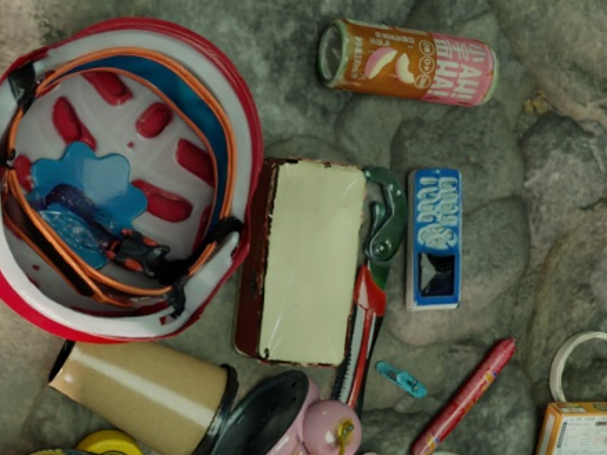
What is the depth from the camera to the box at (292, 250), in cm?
103.4
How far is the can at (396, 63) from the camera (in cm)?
106.4
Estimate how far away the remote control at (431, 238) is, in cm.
111.4
